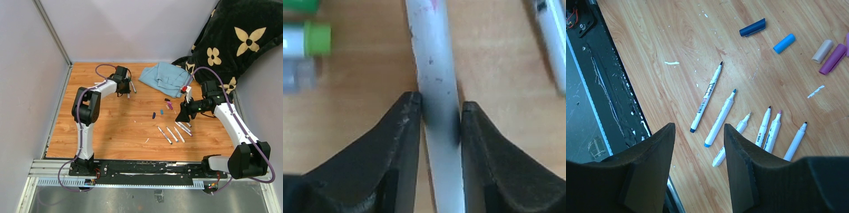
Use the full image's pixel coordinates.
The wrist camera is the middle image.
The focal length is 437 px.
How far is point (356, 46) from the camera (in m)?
0.14
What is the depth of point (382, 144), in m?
0.10
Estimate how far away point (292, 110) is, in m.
0.14
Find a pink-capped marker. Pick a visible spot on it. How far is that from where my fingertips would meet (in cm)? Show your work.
Where the fingertips would meet: at (439, 105), depth: about 14.9 cm
Pink-capped marker: at (432, 58), depth: about 13.5 cm
Ahead = object depth - fingertip depth = 13.5 - 14.9 = -1.4 cm
Right of the fingertips: about -0.2 cm
Down from the fingertips: about -1.6 cm
Total distance = sqrt(ahead^2 + right^2 + down^2) = sqrt((-1.4)^2 + (-0.2)^2 + (-1.6)^2) = 2.1 cm
